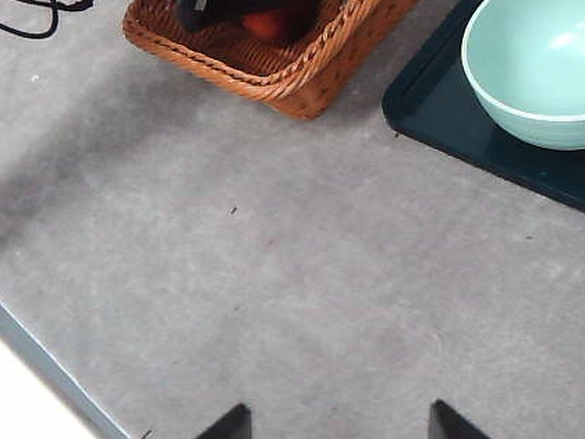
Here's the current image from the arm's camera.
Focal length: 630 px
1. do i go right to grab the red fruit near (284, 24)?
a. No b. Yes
a
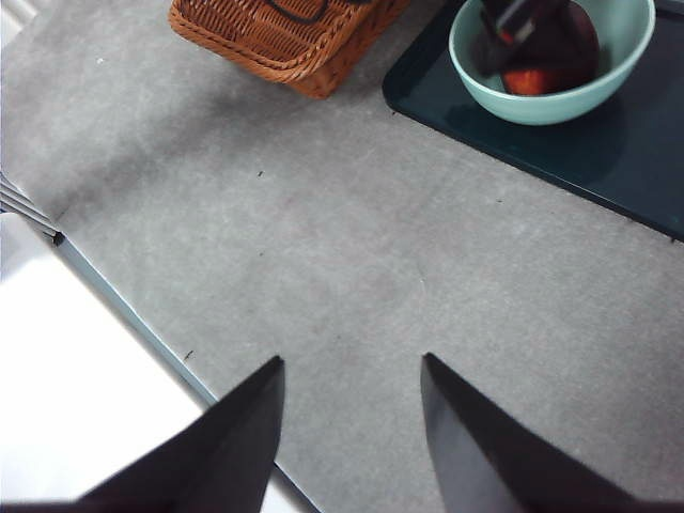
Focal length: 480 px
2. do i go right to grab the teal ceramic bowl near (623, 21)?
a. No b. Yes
b
